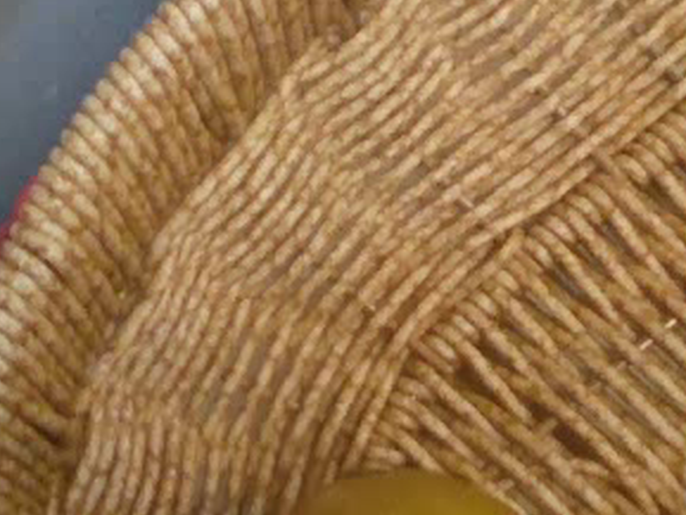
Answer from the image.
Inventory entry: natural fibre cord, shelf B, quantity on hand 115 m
[request] Checking: how far is the spot at [454, 475] from my camera right now?
[reply] Roughly 239 millimeters.
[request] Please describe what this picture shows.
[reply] A close-up of tan woven cord, with a smooth yellowish object partly in view at the bottom and a grey-blue area in the top left corner.
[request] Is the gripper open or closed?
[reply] Can't tell; no gripper is clearly visible.
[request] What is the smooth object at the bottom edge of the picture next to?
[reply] Woven cord
[request] distance camera the spot at [195, 86]
[reply] Roughly 202 millimeters.
[request] Give me the depth of the woven basket floor at [649, 153].
[reply] Roughly 249 millimeters.
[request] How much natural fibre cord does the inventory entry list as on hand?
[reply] The entry lists 115 m of natural fibre cord on hand.
